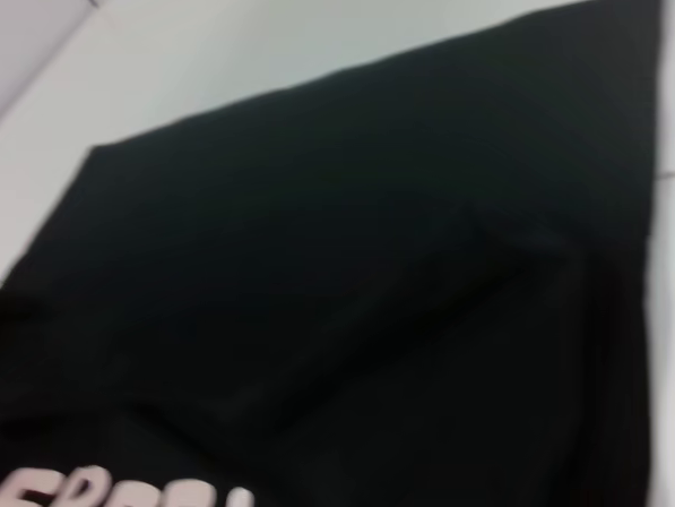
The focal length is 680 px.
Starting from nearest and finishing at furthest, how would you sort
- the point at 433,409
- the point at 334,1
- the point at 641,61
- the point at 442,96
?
1. the point at 433,409
2. the point at 641,61
3. the point at 442,96
4. the point at 334,1

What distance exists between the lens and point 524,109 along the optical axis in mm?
415

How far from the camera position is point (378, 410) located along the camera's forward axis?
1.046 feet

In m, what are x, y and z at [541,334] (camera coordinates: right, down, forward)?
(0.090, 0.036, 0.302)

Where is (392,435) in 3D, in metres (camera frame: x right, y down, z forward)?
(0.025, 0.081, 0.305)

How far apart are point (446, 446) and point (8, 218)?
1.909ft

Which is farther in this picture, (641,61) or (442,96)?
(442,96)

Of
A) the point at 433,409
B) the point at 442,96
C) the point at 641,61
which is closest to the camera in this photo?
the point at 433,409

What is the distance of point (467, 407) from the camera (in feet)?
0.973

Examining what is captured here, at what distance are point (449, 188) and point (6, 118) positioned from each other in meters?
0.787

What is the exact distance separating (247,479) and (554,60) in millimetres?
310

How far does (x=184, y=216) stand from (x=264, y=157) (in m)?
0.076

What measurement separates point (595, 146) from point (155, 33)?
0.683 m

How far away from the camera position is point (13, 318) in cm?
55.0

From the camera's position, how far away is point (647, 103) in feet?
1.211

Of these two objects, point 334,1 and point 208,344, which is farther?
point 334,1

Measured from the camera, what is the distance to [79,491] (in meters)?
0.381

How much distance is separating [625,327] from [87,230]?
17.91 inches

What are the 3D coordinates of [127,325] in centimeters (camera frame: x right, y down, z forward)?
(-14.2, 4.9, 46.7)

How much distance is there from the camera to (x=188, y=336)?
1.400 ft

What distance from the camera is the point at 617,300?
0.975ft

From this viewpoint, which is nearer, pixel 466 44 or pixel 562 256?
pixel 562 256

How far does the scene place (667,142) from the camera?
34.6 cm
